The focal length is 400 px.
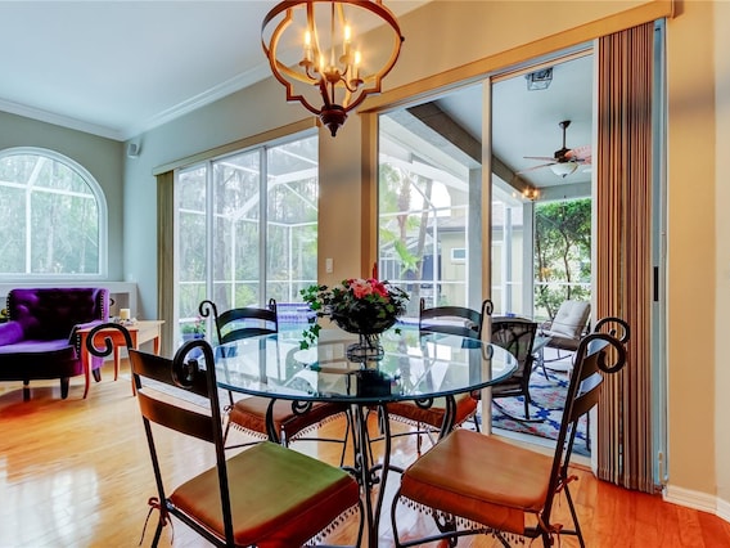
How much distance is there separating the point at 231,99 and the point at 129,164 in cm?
219

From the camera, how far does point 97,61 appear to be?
3.47m

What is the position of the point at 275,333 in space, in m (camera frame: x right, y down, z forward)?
(-0.55, 0.37, 2.44)

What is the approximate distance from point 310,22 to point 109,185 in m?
4.75

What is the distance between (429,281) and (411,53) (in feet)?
5.34

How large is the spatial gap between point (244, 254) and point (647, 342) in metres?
3.49

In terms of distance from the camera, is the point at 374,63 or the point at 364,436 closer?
the point at 364,436

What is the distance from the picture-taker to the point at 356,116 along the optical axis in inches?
121

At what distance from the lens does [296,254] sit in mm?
3831

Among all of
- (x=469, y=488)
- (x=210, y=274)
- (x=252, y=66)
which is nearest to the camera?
(x=469, y=488)

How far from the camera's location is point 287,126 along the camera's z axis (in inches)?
138

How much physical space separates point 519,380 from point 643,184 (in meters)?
1.25

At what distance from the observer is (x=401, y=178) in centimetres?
317

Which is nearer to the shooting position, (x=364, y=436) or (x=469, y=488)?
(x=469, y=488)

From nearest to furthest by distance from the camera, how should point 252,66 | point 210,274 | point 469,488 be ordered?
point 469,488 → point 252,66 → point 210,274

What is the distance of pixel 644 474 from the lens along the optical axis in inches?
77.8

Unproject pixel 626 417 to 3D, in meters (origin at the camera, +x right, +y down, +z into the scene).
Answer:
(1.30, 0.71, 2.02)

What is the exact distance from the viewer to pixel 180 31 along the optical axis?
3051 millimetres

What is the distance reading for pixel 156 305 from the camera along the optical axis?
4844 mm

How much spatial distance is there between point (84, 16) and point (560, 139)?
11.8 feet

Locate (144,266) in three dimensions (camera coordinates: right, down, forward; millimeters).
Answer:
(-2791, -89, 5020)

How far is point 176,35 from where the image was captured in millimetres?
3101
